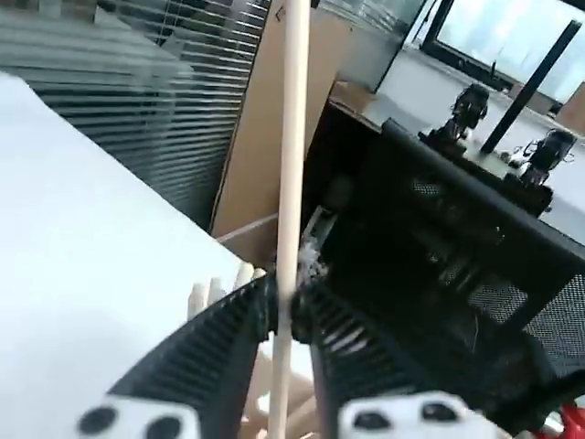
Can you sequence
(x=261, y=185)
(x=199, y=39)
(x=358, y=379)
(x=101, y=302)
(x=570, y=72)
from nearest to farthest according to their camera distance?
(x=358, y=379), (x=101, y=302), (x=199, y=39), (x=261, y=185), (x=570, y=72)

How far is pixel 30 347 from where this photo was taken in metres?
0.292

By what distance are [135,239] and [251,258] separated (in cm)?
113.8

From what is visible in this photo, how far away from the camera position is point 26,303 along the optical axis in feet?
1.038

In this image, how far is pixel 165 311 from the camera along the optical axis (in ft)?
1.205

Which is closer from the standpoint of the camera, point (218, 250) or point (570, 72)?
point (218, 250)

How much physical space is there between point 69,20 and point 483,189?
683 millimetres

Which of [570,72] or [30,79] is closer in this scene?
[30,79]

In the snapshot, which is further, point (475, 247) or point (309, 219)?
point (309, 219)

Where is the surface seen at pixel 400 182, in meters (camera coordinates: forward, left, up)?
(0.520, -0.126, 0.047)

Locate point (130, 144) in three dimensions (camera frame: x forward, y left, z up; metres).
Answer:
(0.912, 0.378, 0.167)

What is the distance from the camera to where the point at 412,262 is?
0.569m

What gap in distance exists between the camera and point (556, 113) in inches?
73.57

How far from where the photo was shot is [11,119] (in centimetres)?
49.7

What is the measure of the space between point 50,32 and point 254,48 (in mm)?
514

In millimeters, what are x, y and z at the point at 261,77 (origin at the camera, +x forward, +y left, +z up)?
(1039, 100, 359)

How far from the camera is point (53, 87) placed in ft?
2.304

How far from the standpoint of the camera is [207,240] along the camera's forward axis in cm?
47.3

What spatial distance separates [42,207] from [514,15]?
7.478ft

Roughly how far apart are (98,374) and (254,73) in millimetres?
850

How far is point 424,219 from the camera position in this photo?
20.64 inches

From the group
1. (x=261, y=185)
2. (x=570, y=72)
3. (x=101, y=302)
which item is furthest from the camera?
(x=570, y=72)

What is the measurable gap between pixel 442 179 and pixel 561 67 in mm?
1996
